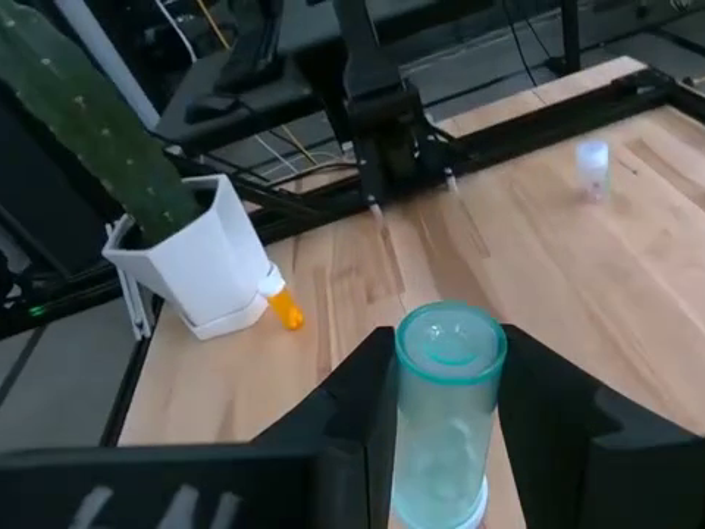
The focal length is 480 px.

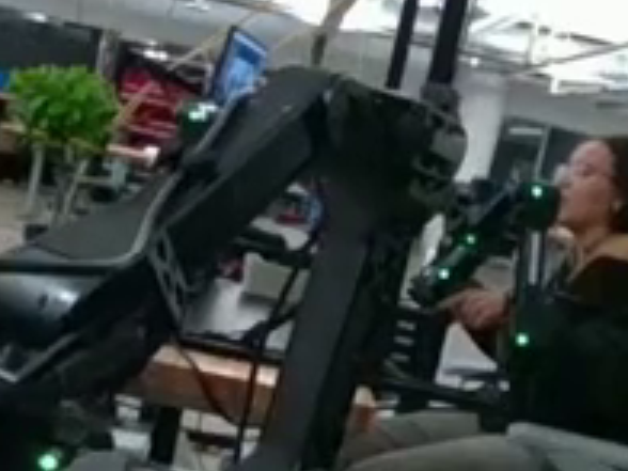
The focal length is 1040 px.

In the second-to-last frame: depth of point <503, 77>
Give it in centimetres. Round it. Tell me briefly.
Depth: 274 cm.
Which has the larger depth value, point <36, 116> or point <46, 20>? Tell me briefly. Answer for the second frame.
Point <46, 20>, I'd say.
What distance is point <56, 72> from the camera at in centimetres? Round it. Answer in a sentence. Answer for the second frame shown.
I'd say 211 cm.
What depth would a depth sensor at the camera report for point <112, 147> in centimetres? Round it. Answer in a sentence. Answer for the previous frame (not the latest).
That's 45 cm.
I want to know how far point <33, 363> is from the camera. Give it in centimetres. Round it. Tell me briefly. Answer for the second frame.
About 44 cm from the camera.
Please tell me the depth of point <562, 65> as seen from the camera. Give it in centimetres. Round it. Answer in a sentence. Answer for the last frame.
It's 506 cm away.
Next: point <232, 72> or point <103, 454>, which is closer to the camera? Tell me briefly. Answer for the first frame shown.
Point <103, 454>.
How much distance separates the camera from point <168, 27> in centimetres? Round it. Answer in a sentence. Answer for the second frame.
It's about 519 cm away.
